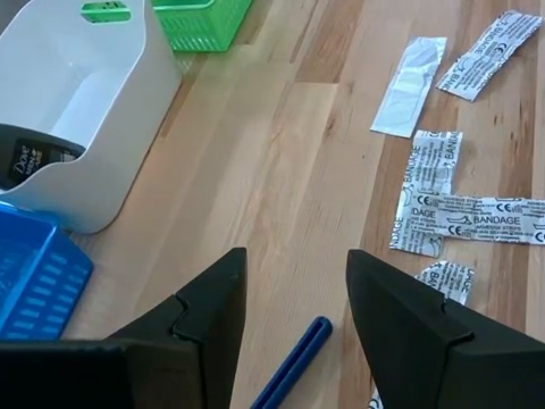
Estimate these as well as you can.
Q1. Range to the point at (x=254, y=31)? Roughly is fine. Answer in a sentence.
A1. The scene depth at the point at (x=254, y=31) is 356 millimetres.

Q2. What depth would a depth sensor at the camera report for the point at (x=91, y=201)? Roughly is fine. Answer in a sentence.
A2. The distance between the camera and the point at (x=91, y=201) comes out to 265 millimetres.

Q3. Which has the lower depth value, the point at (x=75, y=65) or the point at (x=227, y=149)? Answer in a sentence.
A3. Of the point at (x=75, y=65) and the point at (x=227, y=149), the one in front from the camera's view is the point at (x=227, y=149).

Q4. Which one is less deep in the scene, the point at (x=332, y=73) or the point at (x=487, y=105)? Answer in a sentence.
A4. Comparing the point at (x=332, y=73) with the point at (x=487, y=105), the nearer to the camera is the point at (x=487, y=105).

